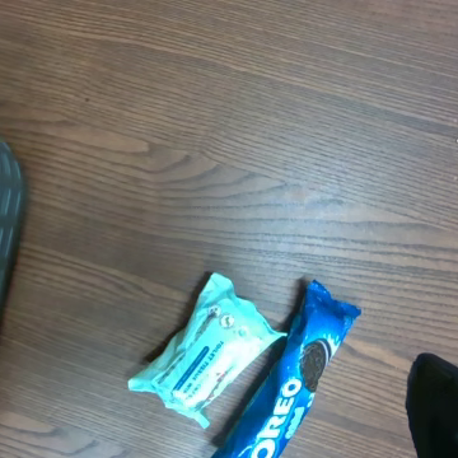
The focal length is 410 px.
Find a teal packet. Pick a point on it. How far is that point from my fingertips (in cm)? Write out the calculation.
Where the fingertips would meet: at (181, 376), depth: about 9.5 cm
Teal packet: at (227, 335), depth: about 35.6 cm
Forward = object depth - fingertip depth = 35.6 - 9.5 = 26.1 cm
Right of the fingertips: about 3.7 cm
Down from the fingertips: about 5.7 cm
Straight-line distance = sqrt(forward^2 + right^2 + down^2) = sqrt(26.1^2 + 3.7^2 + 5.7^2) = 27.0 cm
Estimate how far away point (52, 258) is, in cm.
39.5
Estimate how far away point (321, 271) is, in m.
0.386
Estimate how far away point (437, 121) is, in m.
0.380
